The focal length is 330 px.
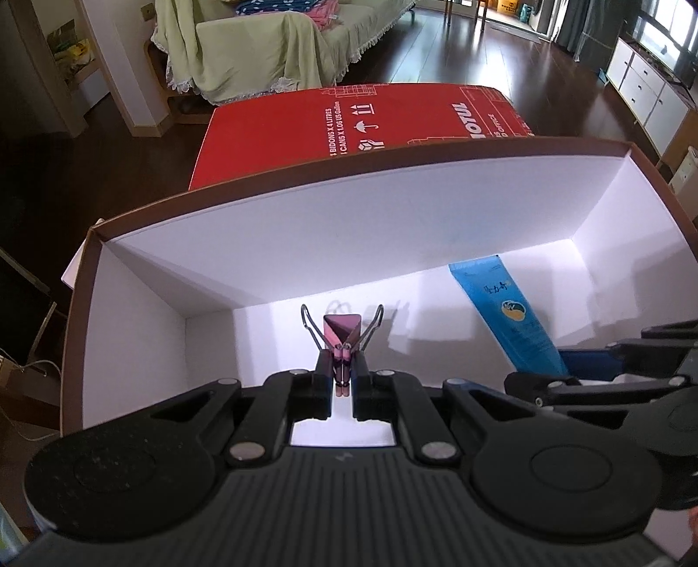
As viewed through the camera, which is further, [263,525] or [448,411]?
[448,411]

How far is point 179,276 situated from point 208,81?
4.554ft

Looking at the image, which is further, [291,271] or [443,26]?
[443,26]

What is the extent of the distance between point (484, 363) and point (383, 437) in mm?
81

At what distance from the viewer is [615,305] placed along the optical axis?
0.201m

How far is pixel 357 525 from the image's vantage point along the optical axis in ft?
0.136

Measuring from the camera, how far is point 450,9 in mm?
2288

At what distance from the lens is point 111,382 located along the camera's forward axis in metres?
0.122

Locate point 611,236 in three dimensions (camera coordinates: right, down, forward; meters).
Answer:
(0.207, -0.036, 0.194)

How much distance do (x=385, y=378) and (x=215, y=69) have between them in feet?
4.877

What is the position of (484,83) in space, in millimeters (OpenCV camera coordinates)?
(879, -1282, 1688)

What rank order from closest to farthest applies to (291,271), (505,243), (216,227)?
1. (216,227)
2. (291,271)
3. (505,243)

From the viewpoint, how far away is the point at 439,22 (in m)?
2.375

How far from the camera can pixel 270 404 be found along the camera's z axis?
0.079m

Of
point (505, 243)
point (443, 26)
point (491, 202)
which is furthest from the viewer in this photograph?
point (443, 26)

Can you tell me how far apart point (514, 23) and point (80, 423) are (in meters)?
4.530

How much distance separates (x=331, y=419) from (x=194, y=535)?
16.5cm

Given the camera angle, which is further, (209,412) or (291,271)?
(291,271)

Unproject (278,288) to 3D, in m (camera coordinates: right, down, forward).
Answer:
(-0.048, 0.003, 0.217)

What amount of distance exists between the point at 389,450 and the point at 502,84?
7.698 feet

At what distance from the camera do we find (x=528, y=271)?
0.232 m

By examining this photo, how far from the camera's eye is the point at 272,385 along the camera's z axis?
0.296 ft

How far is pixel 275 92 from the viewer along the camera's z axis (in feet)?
3.752
